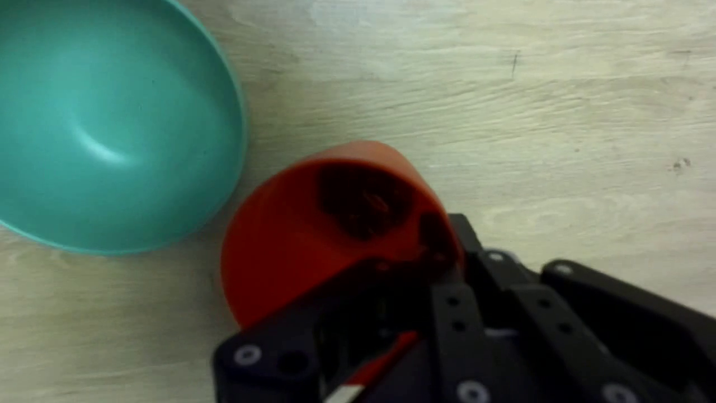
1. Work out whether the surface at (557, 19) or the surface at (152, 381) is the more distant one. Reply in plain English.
the surface at (152, 381)
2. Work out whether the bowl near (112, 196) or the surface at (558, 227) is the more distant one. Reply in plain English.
the surface at (558, 227)
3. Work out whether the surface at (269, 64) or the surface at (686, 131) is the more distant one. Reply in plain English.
the surface at (686, 131)
